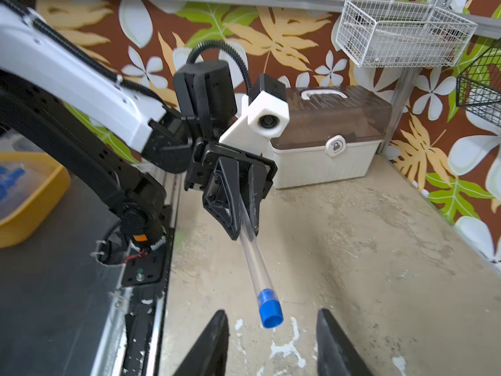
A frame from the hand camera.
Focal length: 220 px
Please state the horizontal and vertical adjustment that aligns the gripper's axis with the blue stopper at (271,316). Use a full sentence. The sideways and vertical offset from the gripper's axis to the blue stopper at (271,316) is 1 mm to the left and 38 mm down.
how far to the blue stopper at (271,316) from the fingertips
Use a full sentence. The straight-line distance between the gripper tips and the blue stopper at (271,316) is 49 mm.
